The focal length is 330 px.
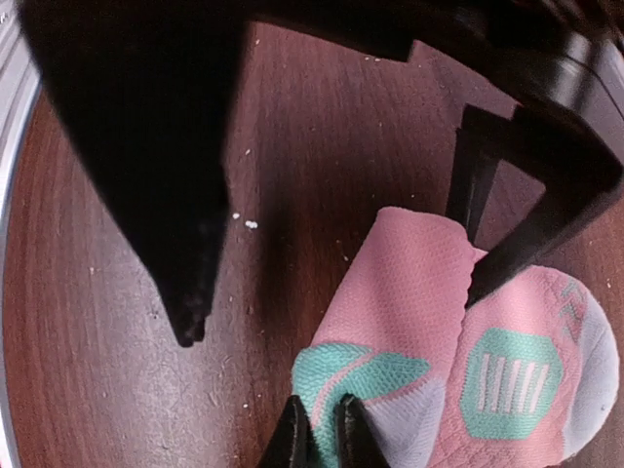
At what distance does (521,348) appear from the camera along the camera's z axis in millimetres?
109

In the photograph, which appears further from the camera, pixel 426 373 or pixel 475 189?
pixel 475 189

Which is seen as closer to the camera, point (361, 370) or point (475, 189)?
point (361, 370)

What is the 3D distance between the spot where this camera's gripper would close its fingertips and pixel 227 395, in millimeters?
36

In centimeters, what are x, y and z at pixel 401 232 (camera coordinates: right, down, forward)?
(2.6, 0.0, 10.2)

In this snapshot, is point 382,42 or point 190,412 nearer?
point 382,42

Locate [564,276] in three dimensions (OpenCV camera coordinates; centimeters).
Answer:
(11.7, 2.1, 12.6)

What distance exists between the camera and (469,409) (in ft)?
0.33

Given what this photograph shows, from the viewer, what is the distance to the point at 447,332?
8.8 centimetres

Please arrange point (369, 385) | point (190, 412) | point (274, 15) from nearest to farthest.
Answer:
point (274, 15)
point (369, 385)
point (190, 412)

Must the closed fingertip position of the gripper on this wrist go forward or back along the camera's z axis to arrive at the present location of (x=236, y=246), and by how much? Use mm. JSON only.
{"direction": "forward", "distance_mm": 28}

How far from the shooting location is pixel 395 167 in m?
0.14

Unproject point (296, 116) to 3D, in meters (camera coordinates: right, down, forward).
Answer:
(-0.009, -0.051, 0.139)

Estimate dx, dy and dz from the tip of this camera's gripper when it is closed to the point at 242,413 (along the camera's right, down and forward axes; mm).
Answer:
(-28, 10, 12)

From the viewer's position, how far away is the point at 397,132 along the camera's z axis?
5.59 inches

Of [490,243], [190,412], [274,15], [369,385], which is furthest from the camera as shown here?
[490,243]

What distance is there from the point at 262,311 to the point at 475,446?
0.10 meters

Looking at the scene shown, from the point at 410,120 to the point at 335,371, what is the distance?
115mm

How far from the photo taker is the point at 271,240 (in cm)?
12.3

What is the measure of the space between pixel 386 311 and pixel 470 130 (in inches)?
2.96

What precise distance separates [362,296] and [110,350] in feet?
0.32

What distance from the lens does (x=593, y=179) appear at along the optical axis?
0.07 meters

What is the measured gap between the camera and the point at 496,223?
13.5 centimetres

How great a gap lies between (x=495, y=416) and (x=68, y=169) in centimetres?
21.1

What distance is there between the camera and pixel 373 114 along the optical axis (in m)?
0.14

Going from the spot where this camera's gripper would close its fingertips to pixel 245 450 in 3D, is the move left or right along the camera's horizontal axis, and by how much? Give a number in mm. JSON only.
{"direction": "left", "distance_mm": 28}

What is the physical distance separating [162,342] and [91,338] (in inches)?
1.26
